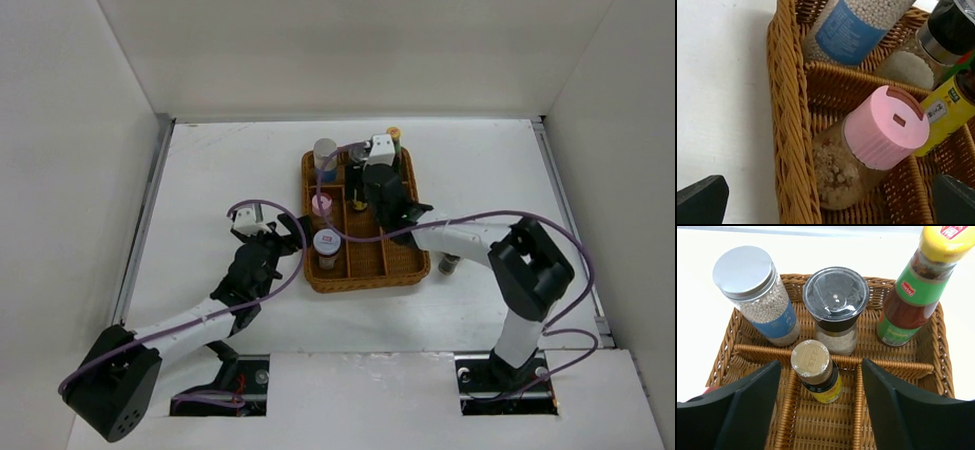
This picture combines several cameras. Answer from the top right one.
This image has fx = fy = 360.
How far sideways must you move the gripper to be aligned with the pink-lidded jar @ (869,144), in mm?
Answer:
23 right
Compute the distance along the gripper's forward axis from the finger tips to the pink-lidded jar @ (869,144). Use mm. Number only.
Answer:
60
